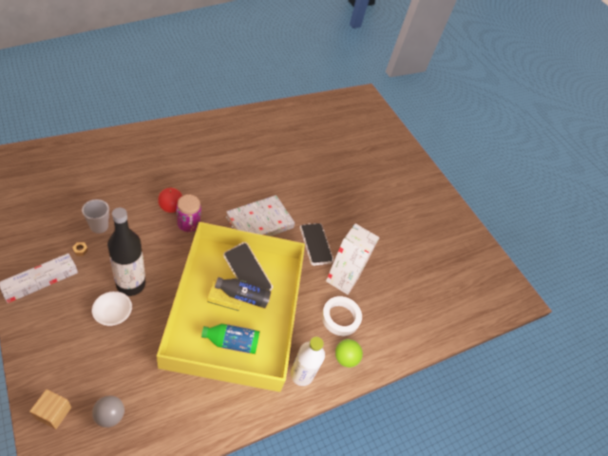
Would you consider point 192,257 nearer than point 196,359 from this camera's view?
No

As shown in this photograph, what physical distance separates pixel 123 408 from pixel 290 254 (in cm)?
59.9

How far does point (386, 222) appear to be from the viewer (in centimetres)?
163.5

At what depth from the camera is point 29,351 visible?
3.897 ft

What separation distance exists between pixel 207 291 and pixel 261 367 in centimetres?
25.4

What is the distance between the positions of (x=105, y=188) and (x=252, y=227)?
456 mm

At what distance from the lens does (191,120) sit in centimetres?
175.6

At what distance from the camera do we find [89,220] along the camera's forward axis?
135.9cm

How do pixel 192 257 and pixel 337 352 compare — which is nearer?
pixel 337 352

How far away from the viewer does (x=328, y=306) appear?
4.538 feet

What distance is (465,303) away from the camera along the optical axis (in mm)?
1503

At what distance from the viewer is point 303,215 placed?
1.591 metres

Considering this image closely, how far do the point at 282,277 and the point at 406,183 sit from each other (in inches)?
23.55

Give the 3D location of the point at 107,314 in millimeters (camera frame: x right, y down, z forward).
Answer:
(-493, 219, 1273)

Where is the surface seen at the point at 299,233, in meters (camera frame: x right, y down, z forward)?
(-0.013, 0.016, 1.546)

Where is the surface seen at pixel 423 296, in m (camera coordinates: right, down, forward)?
(0.345, 0.200, 1.489)

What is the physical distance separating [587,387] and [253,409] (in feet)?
5.522

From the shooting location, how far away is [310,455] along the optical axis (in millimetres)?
1826

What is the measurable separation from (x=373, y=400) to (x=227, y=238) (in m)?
0.972

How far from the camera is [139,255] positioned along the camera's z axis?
3.971 feet
